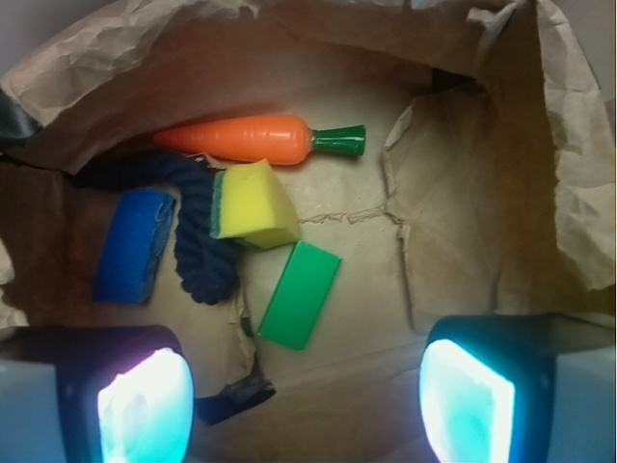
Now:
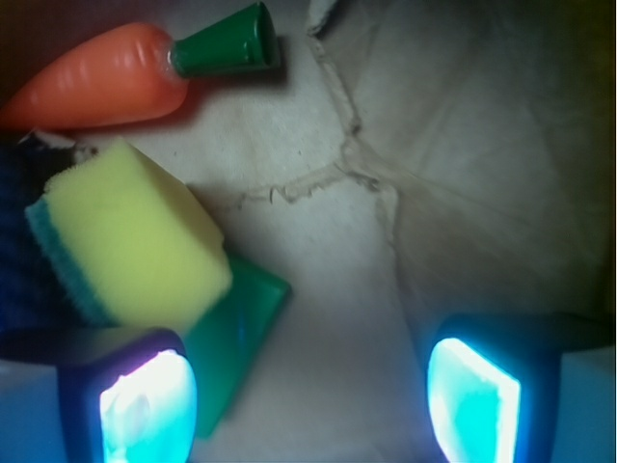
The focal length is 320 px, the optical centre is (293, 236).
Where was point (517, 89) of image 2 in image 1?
[465, 186]
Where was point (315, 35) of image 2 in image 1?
[387, 150]
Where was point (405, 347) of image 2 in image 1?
[402, 306]
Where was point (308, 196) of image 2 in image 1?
[361, 221]
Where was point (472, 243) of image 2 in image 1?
[439, 255]
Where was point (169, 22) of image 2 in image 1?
[298, 112]
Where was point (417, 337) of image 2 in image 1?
[409, 301]
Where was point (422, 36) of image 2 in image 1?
[428, 155]
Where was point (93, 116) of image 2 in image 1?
[255, 157]
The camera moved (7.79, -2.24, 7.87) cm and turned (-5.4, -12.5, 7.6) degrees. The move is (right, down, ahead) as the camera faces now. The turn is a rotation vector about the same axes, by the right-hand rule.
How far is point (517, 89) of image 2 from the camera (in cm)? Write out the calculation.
Match in image 1: (465, 186)
Lens distortion: too large to triangulate
Estimated depth ≈ 8.7 cm
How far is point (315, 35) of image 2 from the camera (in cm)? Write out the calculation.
Match in image 1: (387, 150)
Lens distortion: too large to triangulate
Estimated depth ≈ 8.3 cm
